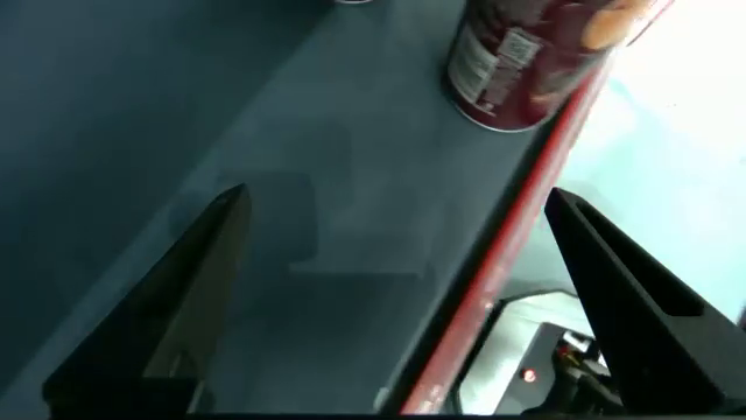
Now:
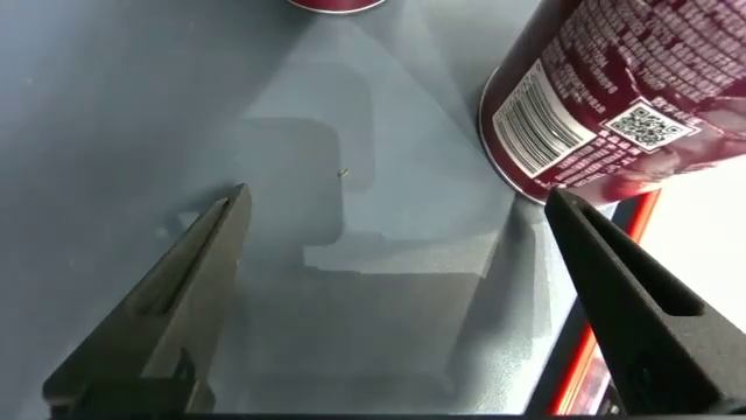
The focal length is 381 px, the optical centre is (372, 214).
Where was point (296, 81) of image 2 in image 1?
[318, 48]
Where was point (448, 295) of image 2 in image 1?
[419, 185]
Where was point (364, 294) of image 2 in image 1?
[361, 183]
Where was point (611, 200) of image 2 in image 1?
[528, 122]
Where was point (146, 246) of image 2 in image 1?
[213, 149]
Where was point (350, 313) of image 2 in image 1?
[351, 194]
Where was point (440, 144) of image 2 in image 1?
[416, 90]
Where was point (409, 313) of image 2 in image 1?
[392, 195]
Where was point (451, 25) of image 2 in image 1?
[426, 15]
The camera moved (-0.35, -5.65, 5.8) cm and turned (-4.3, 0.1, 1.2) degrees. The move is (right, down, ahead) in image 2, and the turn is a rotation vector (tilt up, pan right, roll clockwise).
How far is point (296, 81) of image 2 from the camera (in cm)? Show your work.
In image 1: (318, 48)
Lens distortion: small
Without the rotation = (318, 48) rotated by (4.3, -0.1, -1.2) degrees = (311, 14)
Disparity in y = 14 − 81 = -67 px
Pixels from centre = 14 − 214 = -200 px
Depth = (focal length × move down − pixels from centre × move ahead) ÷ disparity = (381 × (-5.65) − (-200) × 5.8) ÷ (-67) = (-2152.65 − (-1160)) ÷ (-67) = -992.65 ÷ (-67) = 14.8 cm
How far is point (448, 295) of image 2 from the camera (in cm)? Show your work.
In image 1: (419, 185)
Lens distortion: small
Without the rotation = (419, 185) rotated by (4.3, -0.1, -1.2) degrees = (418, 155)
Disparity in y = 155 − 295 = -140 px
Pixels from centre = 155 − 214 = -59 px
Depth = (focal length × move down − pixels from centre × move ahead) ÷ disparity = (381 × (-5.65) − (-59) × 5.8) ÷ (-140) = (-2152.65 − (-342.2)) ÷ (-140) = -1810.45 ÷ (-140) = 12.9 cm
